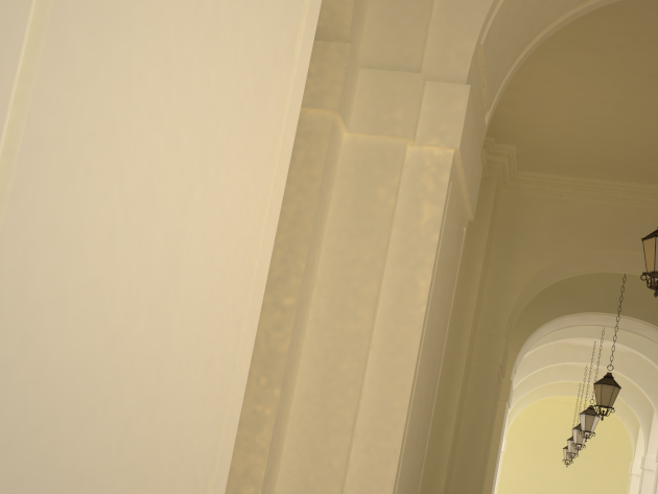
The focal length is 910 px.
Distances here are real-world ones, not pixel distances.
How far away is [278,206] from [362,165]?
3.31 meters

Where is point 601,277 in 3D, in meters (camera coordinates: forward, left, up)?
(18.41, -5.48, -0.61)

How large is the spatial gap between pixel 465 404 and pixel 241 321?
11758 millimetres

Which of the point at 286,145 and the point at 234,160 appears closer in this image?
the point at 234,160

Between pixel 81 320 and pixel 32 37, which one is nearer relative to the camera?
pixel 32 37

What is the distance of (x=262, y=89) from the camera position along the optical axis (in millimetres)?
2441

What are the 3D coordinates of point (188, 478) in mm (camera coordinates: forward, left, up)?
(2219, 350, -572)

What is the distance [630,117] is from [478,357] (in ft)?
13.6

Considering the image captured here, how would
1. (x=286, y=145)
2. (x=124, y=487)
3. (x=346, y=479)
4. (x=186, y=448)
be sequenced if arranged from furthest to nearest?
(x=346, y=479), (x=286, y=145), (x=186, y=448), (x=124, y=487)

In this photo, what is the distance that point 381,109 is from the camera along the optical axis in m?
5.98

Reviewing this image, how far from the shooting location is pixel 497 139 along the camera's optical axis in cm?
1349

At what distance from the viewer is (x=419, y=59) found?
6.06 meters

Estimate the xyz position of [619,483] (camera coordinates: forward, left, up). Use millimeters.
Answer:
(37678, -12413, -9977)

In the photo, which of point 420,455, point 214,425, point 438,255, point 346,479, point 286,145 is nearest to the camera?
point 214,425

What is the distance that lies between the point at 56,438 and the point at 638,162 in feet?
41.8

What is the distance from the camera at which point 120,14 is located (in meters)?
1.70

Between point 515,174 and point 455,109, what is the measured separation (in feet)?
28.8

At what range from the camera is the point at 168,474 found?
210cm

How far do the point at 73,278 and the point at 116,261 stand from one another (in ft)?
0.50

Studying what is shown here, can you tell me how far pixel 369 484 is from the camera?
545cm

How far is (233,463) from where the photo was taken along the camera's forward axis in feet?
17.3

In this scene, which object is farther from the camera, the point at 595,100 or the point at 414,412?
the point at 595,100

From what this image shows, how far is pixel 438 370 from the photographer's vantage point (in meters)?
6.71
